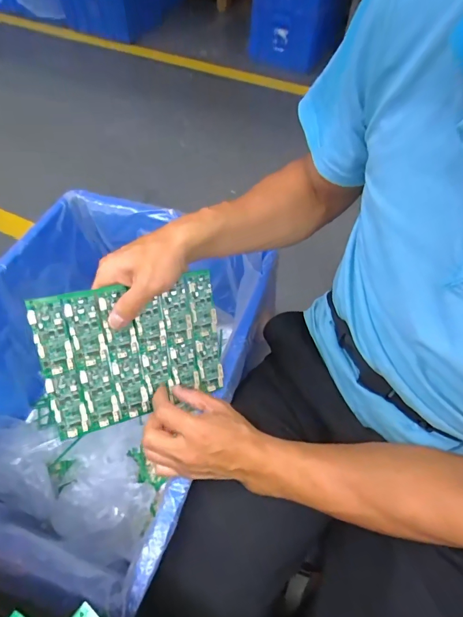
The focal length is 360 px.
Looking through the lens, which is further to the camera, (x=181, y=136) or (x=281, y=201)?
(x=181, y=136)

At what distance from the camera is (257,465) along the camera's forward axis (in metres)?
0.37

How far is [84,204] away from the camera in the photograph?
0.65 m

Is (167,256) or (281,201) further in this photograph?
(281,201)

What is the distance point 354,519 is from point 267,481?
0.292 feet

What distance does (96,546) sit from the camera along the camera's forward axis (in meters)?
0.54

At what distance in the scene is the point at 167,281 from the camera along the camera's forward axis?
1.191 feet

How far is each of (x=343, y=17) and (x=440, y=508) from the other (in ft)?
8.68

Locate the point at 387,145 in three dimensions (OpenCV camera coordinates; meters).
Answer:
(0.117, -0.122, 0.272)

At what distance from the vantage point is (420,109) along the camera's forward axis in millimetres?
248

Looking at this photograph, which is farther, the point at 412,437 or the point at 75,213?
the point at 75,213

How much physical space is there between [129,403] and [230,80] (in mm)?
2020

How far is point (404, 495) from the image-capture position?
324mm

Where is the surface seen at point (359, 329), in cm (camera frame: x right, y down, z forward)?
(13.8, 2.3, 39.2)

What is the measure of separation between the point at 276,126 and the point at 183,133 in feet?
1.73

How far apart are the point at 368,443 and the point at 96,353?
0.30 meters

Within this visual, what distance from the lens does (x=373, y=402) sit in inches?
15.61

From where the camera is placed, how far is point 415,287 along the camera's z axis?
0.974 ft

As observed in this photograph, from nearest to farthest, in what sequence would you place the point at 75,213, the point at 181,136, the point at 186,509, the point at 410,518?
the point at 410,518
the point at 186,509
the point at 75,213
the point at 181,136

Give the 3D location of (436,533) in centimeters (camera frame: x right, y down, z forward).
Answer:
(17.7, 19.4, 31.3)

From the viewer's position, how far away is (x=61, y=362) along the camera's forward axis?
363 mm

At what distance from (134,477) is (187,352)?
335 mm

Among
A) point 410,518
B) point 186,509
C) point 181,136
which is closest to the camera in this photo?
point 410,518
